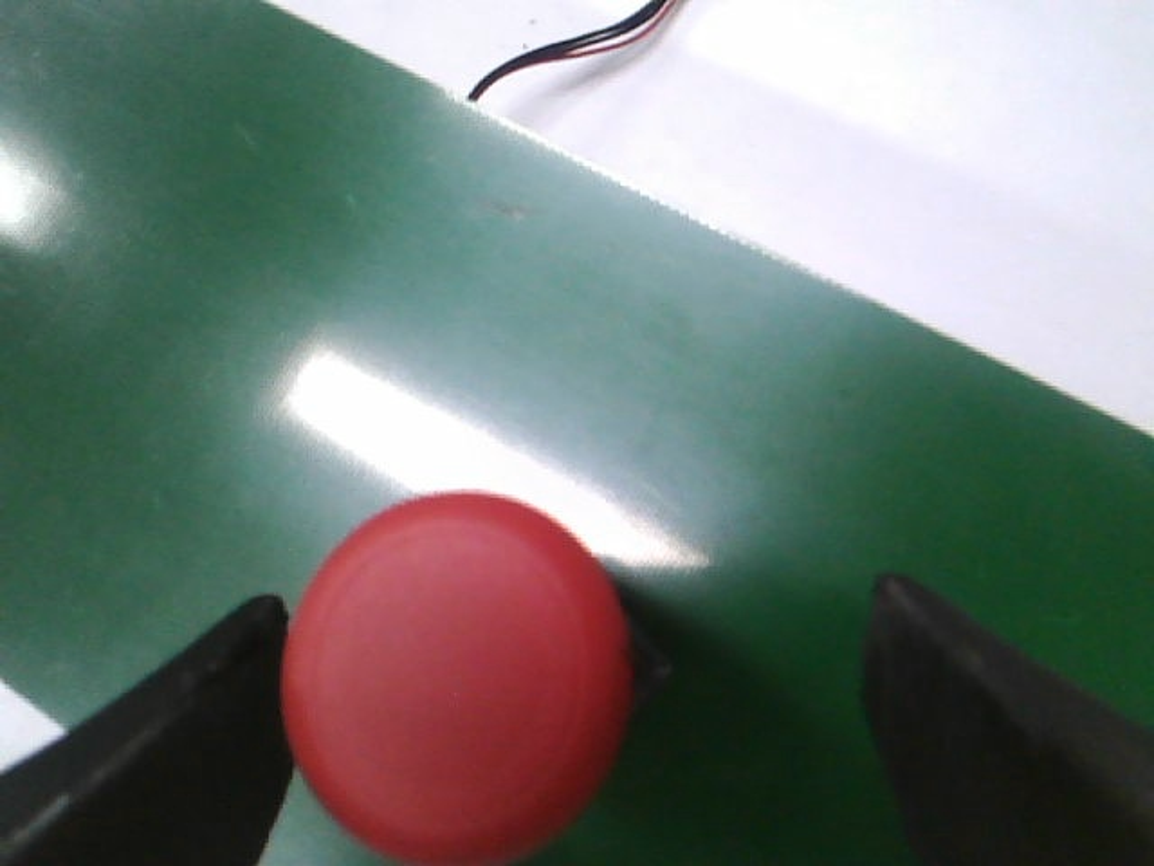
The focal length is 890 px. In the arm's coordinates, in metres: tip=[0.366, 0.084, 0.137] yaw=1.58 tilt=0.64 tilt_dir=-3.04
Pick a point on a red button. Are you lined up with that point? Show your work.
Red button: pixel (458, 681)
Spot straight below the gripper: (594, 656)
Error right in the picture ≈ -0.012 m
Error up in the picture ≈ -0.003 m
Picture right, in the arm's axes = (cos(yaw), sin(yaw)) = (cos(1.58), sin(1.58)) = (-0.009, 1.000)
Picture up, in the arm's axes = (-sin(yaw), cos(yaw)) = (-1.000, -0.009)
Move = error right * picture right + error up * picture up = -0.012 * (-0.009, 1.000) + (-0.003) * (-1.000, -0.009) = (0.003, -0.012) m
Target = tip + move = (0.366, 0.084) + (0.003, -0.012) = (0.369, 0.072) m
Distance to move = sqrt(0.003^2 + (-0.012)^2) = 0.012 m
Lined up (within 0.02 m)? 0.012 < 0.02, so yes
